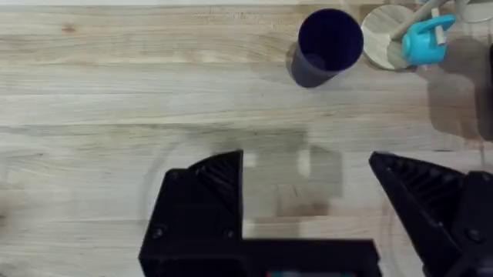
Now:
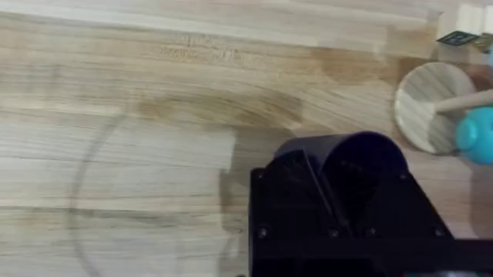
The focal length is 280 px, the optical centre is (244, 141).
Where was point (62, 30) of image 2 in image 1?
[129, 12]
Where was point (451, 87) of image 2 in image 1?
[400, 20]
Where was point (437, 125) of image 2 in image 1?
[393, 49]
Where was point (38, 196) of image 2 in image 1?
[122, 117]
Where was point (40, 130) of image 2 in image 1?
[120, 75]
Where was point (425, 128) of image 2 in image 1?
[385, 52]
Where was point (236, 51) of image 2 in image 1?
[241, 13]
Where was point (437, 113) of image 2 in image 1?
[392, 40]
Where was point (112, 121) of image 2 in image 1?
[164, 66]
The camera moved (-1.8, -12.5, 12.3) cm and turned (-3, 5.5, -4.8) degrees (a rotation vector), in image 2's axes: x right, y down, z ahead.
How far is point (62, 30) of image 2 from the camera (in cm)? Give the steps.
Match in image 1: (129, 12)
Lens distortion: small
Without the rotation = (129, 12) rotated by (3, -5.5, 4.8) degrees = (105, -24)
Shift in y = -24 - 30 = -54 px
Pixels from centre = -24 - 141 = -165 px
Depth = (focal length * move down - pixels from centre * move ahead) / shift = (280 * (-12.5) - (-165) * 12.3) / (-54) = (-3500 - (-2029.5)) / (-54) = -1470.5 / (-54) = 27.2 cm
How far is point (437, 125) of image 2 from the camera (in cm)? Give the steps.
Match in image 1: (393, 49)
Lens distortion: small
Without the rotation = (393, 49) rotated by (3, -5.5, 4.8) degrees = (370, 49)
Shift in y = 49 - 125 = -76 px
Pixels from centre = 49 - 141 = -92 px
Depth = (focal length * move down - pixels from centre * move ahead) / shift = (280 * (-12.5) - (-92) * 12.3) / (-76) = (-3500 - (-1131.6)) / (-76) = -2368.4 / (-76) = 31.2 cm
